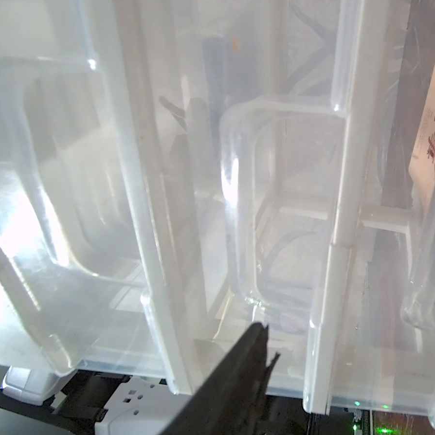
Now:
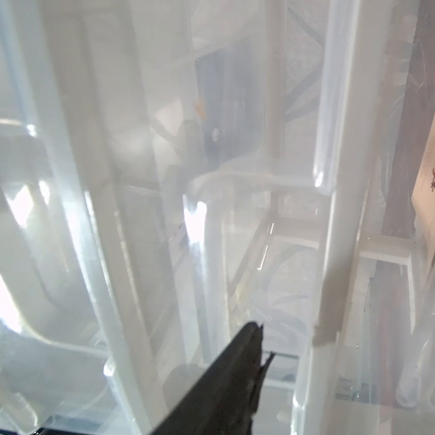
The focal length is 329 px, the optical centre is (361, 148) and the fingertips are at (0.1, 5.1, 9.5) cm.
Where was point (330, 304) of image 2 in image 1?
[345, 225]
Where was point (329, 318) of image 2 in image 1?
[344, 237]
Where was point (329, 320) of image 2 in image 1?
[344, 239]
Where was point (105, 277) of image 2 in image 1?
[148, 203]
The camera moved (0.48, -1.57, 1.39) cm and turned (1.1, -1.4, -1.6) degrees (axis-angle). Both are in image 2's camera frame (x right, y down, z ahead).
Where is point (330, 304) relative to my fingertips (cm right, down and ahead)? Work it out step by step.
In image 1: (345, 225)
Lens distortion: small
Without the rotation = (345, 225) rotated by (-1.1, 1.4, 1.6) degrees = (351, 231)
Disparity in y = 231 - 304 = -73 px
Pixels from centre = 231 - 148 = 83 px
Depth = (focal length × move down - pixels from centre × move ahead) / disparity = (329 × (-1.57) - 83 × 1.39) / (-73) = (-516.53 - 115.37) / (-73) = -631.9 / (-73) = 8.7 cm
Right of the camera ≈ -0.8 cm
Down from the camera ≈ 3.8 cm
Offset = (right, down, depth) - fingertips = (-0.8, 3.8, 8.7) - (0.1, 5.1, 9.5) = (-0.9, -1.3, -0.8) cm
Between the fingers? maybe
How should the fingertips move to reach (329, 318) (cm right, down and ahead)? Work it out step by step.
In image 1: (344, 237)
Lens distortion: small
Without the rotation = (344, 237) rotated by (-1.1, 1.4, 1.6) degrees = (349, 243)
Disparity in y = 243 - 318 = -75 px
Pixels from centre = 243 - 148 = 95 px
Depth = (focal length × move down - pixels from centre × move ahead) / disparity = (329 × (-1.57) - 95 × 1.39) / (-75) = (-516.53 - 132.05) / (-75) = -648.58 / (-75) = 8.6 cm
Right of the camera ≈ -0.8 cm
Down from the camera ≈ 4.2 cm
Offset = (right, down, depth) - fingertips = (-0.8, 4.2, 8.6) - (0.1, 5.1, 9.5) = (-0.9, -0.9, -0.9) cm
Between the fingers? maybe
